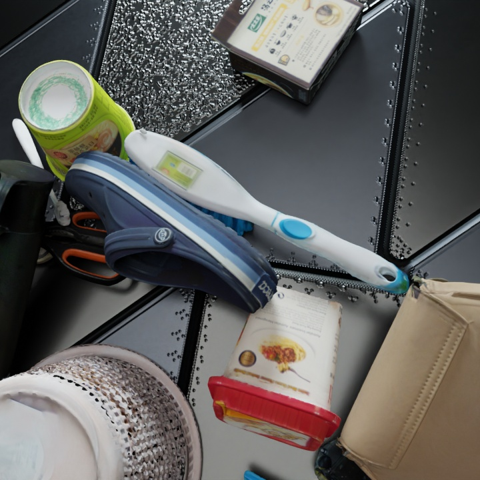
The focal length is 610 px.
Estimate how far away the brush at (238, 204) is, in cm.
60.7
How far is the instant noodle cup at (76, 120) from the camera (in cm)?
66.2
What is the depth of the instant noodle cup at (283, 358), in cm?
57.1
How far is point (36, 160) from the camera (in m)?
0.69
